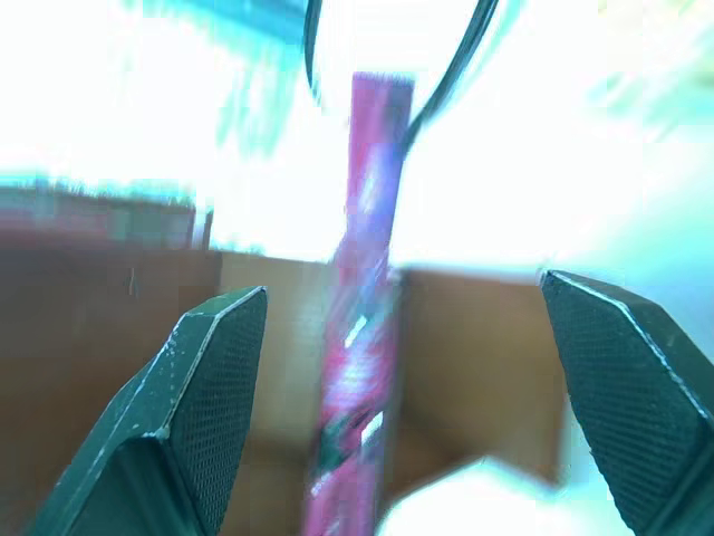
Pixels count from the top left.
Q: distance between point (582, 369) and point (211, 515)? (in centimeters) Round it. Point (582, 369) and point (211, 515) are 7 cm apart.
Q: distance between point (601, 336) and point (577, 344)? (in centimeters) Round it. Point (601, 336) and point (577, 344) are 1 cm apart.
Q: distance between point (677, 426) and point (147, 381)? (in centimeters) Round it. Point (677, 426) and point (147, 381) are 7 cm apart.
Looking at this photo, what's the depth of point (601, 336)? (in centimeters) Round it. In camera coordinates, point (601, 336) has a depth of 8 cm.
